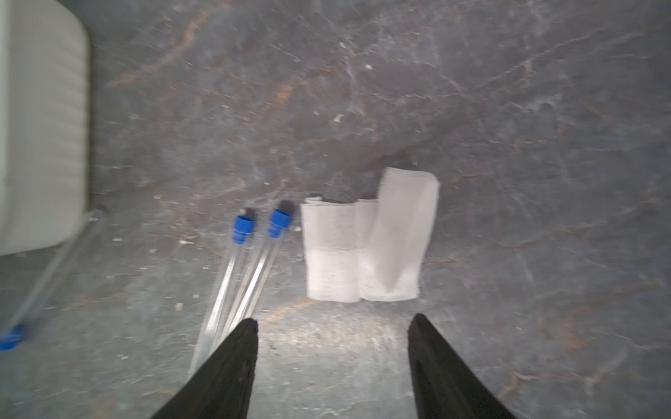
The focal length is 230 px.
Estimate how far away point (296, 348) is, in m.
0.200
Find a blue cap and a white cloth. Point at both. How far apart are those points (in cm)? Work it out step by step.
Blue cap: at (280, 219), depth ≈ 20.0 cm
White cloth: at (364, 239), depth ≈ 19.4 cm
Offset in the image plane ≈ 7.2 cm
Depth offset = 20.0 - 19.4 = 0.6 cm
Total distance = sqrt(offset in the image plane^2 + depth offset^2) = sqrt(7.2^2 + 0.6^2) = 7.2 cm
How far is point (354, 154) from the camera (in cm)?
20.0
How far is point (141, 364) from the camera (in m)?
0.221
